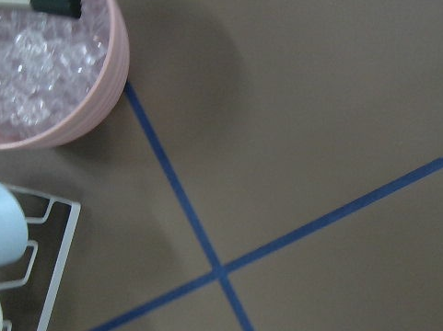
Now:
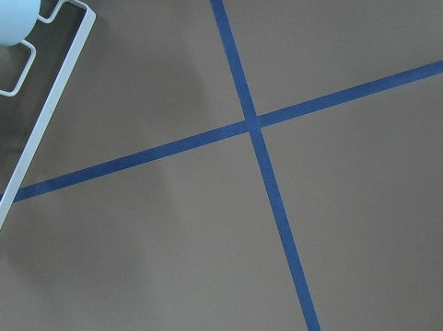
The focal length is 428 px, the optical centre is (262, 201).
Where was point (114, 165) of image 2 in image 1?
[112, 324]
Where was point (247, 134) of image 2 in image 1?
[216, 282]
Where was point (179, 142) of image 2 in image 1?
[161, 297]
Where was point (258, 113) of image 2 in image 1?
[222, 263]
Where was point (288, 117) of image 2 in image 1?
[247, 262]
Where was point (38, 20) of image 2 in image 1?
[37, 215]
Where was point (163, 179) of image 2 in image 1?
[153, 330]
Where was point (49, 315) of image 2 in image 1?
out of view
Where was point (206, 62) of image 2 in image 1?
[174, 226]
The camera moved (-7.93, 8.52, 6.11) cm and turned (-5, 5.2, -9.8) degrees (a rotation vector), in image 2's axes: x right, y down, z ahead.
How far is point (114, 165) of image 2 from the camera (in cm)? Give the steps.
In image 1: (112, 324)
Lens distortion: small
Without the rotation = (112, 324) rotated by (5, -5.2, 9.8) degrees = (54, 258)
Shift in y = 258 - 165 = 93 px
Pixels from centre = 258 - 201 = 57 px
Depth = (focal length * move down - pixels from centre * move ahead) / shift = (428 * 8.52 - 57 * 6.11) / 93 = (3646.56 - 348.27) / 93 = 3298.29 / 93 = 35.5 cm
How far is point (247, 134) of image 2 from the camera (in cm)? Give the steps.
In image 1: (216, 282)
Lens distortion: small
Without the rotation = (216, 282) rotated by (5, -5.2, 9.8) degrees = (167, 233)
Shift in y = 233 - 134 = 99 px
Pixels from centre = 233 - 201 = 32 px
Depth = (focal length * move down - pixels from centre * move ahead) / shift = (428 * 8.52 - 32 * 6.11) / 99 = (3646.56 - 195.52) / 99 = 3451.04 / 99 = 34.9 cm
